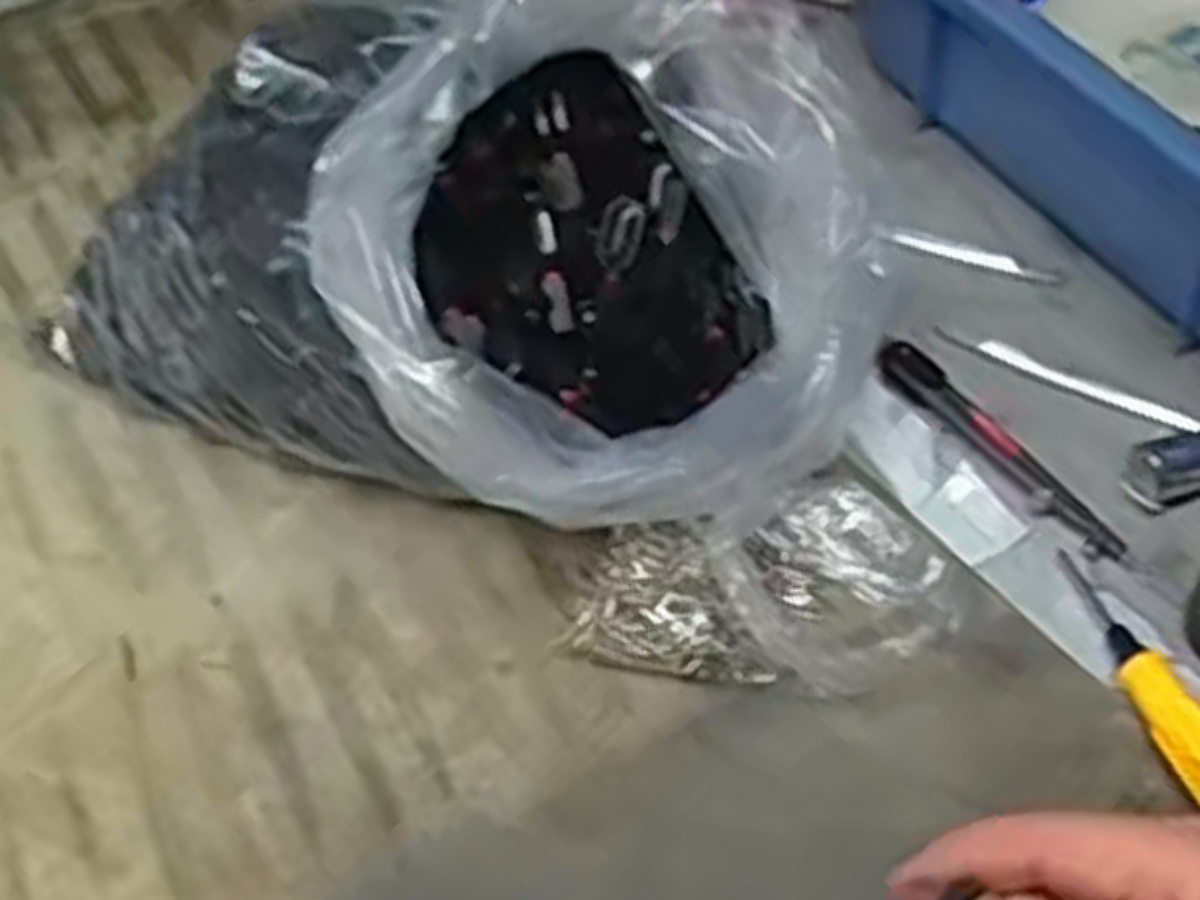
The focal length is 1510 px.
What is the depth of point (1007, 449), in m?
0.50
